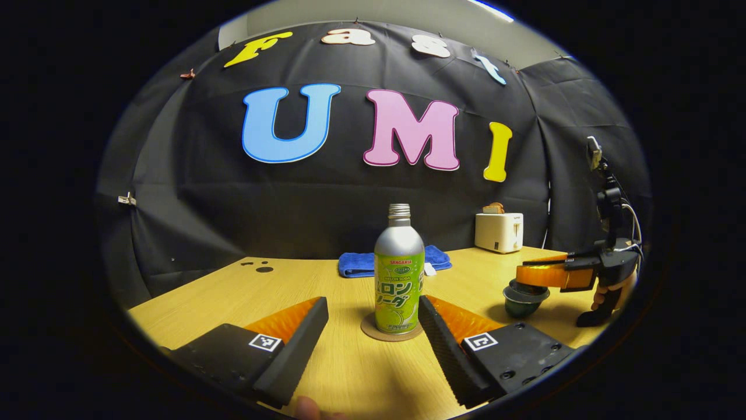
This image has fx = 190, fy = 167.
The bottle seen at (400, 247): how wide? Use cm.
5.4cm
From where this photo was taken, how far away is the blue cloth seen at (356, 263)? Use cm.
49.6cm
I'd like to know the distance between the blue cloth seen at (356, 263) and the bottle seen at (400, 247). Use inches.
13.2in
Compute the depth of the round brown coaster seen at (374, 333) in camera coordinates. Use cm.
20.3cm
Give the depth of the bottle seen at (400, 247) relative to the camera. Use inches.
7.5in
